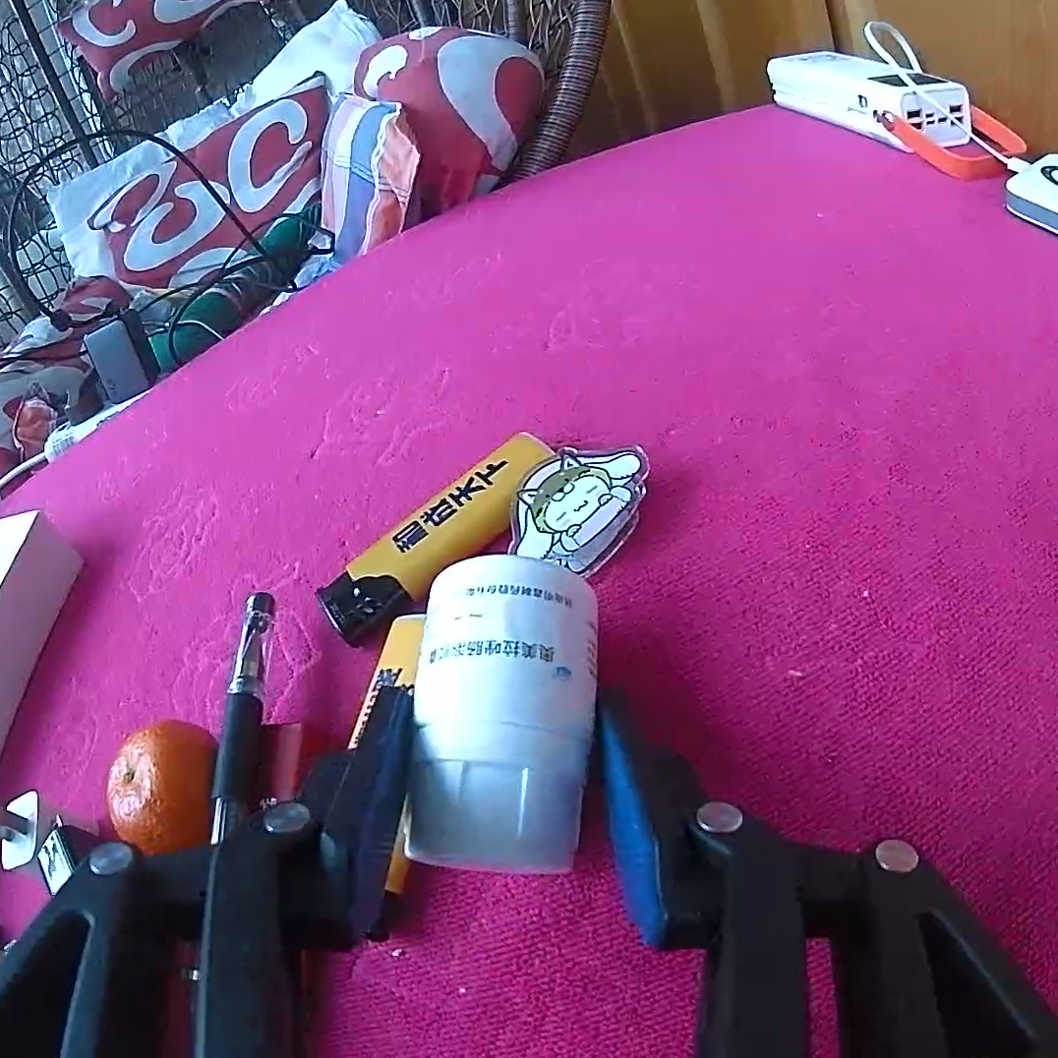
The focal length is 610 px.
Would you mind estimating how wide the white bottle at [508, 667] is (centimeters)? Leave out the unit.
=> 3.3
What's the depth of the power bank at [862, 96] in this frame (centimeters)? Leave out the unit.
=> 23.8
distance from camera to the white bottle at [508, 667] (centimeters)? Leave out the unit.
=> 10.5
